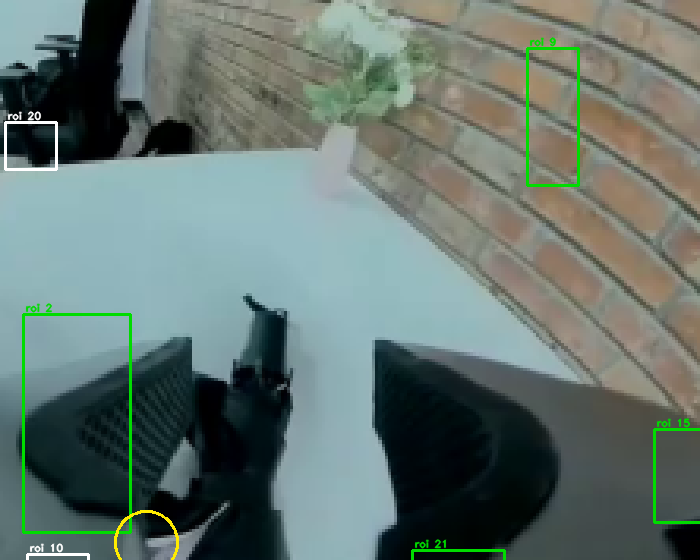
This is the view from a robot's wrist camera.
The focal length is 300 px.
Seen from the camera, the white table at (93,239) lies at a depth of 257mm.
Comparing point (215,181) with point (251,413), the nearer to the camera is point (251,413).
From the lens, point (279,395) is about 208mm away.
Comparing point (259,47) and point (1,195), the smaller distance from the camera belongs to point (1,195).
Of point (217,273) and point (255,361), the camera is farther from point (217,273).
